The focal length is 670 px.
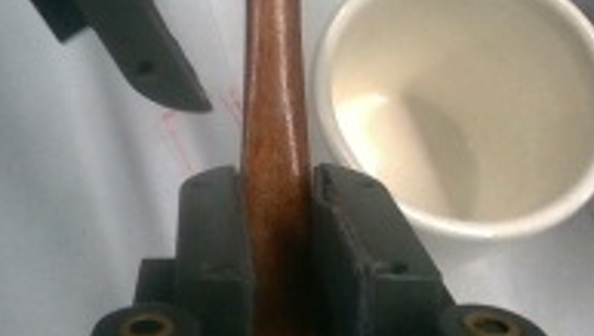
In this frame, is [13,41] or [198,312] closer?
[198,312]

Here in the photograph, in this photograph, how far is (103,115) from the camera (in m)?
0.203

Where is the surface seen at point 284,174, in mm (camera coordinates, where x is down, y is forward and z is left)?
(1, 92, 2)

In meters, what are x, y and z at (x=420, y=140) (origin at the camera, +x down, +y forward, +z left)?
(-0.008, 0.206, -0.036)

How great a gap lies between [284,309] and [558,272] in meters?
0.139

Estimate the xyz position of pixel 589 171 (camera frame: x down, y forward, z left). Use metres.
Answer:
(0.001, 0.139, -0.057)

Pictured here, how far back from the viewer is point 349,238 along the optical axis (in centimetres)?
7.9

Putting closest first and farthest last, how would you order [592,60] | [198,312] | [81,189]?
[198,312], [592,60], [81,189]

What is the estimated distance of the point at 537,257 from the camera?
20.4 cm

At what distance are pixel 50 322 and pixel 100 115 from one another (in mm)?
64

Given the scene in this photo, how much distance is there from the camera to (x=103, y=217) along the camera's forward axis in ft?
0.634

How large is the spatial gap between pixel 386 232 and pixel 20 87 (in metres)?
0.159

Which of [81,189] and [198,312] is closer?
[198,312]

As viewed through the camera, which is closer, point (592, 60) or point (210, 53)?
point (592, 60)

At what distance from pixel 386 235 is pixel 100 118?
144 millimetres

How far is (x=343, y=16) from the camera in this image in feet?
0.469

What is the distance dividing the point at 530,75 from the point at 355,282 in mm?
109

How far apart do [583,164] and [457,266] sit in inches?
2.56

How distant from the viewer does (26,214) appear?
191mm

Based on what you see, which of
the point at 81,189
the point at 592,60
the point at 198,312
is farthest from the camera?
the point at 81,189

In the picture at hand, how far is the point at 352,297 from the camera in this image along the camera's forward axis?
0.247 feet

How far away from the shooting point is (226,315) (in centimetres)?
7.1

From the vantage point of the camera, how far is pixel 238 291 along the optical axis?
71 mm
